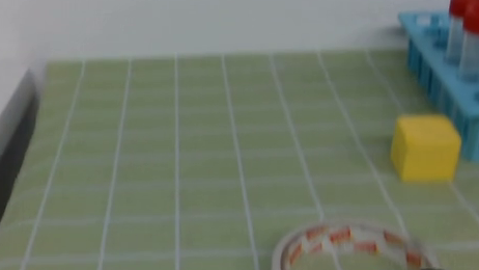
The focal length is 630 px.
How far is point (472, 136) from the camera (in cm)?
48.1
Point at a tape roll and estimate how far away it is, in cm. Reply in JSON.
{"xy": [342, 236], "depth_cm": 40.7}
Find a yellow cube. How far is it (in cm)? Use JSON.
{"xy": [425, 140], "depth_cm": 45.6}
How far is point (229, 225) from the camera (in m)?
0.439
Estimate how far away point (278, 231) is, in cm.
43.1
